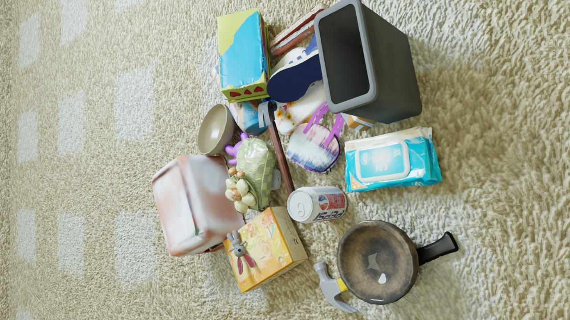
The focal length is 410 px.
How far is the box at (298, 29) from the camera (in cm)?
101.0
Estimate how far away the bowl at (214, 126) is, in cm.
115.0
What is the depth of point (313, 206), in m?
0.860
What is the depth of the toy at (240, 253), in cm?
100.3
